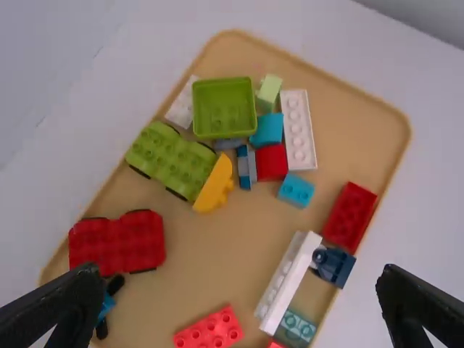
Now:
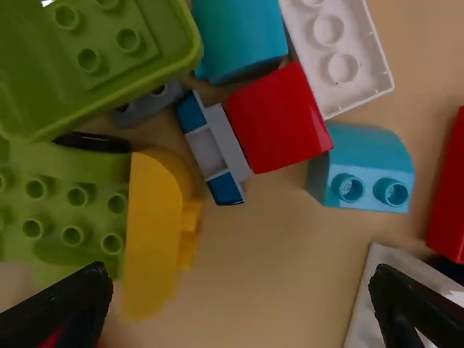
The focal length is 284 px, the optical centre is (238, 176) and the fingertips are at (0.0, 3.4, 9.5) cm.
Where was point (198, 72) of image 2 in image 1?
[250, 139]
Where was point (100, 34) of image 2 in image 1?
[224, 117]
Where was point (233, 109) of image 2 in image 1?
[258, 153]
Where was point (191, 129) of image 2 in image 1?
[240, 156]
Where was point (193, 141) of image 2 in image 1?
[240, 160]
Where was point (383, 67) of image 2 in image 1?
[314, 159]
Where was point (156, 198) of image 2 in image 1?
[223, 169]
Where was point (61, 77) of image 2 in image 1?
[207, 124]
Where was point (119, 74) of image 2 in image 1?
[225, 130]
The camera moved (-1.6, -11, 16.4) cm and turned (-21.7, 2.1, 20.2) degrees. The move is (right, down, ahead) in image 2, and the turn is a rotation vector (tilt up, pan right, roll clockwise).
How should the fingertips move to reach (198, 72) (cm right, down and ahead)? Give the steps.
Match in image 1: (250, 139)
Lens distortion: small
Without the rotation = (250, 139) rotated by (21.7, -2.1, -20.2) degrees = (205, 20)
Parallax in y = 20 - 72 = -52 px
Pixels from centre = 20 - 176 = -156 px
Depth = (focal length * move down - pixels from centre * move ahead) / parallax = (284 * (-11) - (-156) * 16.4) / (-52) = (-3124 - (-2558.4)) / (-52) = -565.6 / (-52) = 10.9 cm
Right of the camera = (x - centre x) * depth / focal length = (198 - 238) * 10.9 / 284 = -1.5 cm
Down from the camera = (y - centre y) * depth / focal length = (72 - 176) * 10.9 / 284 = -4.0 cm
From the fingertips = (right, down, depth) - fingertips = (-1.5, -4.0, 10.9) - (0.0, 3.4, 9.5) = (-1.5, -7.4, 1.4) cm
Between the fingers? no
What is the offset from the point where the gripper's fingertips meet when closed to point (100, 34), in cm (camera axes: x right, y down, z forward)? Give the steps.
Match in image 1: (224, 117)
Lens distortion: too large to triangulate
Estimated depth ≈ 10.1 cm
Right of the camera = (x - centre x) * depth / focal length = (100 - 238) * 10.1 / 284 = -4.9 cm
Down from the camera = (y - centre y) * depth / focal length = (34 - 176) * 10.1 / 284 = -5.0 cm
From the fingertips = (right, down, depth) - fingertips = (-4.9, -5.0, 10.1) - (0.0, 3.4, 9.5) = (-4.9, -8.4, 0.6) cm
Between the fingers? no
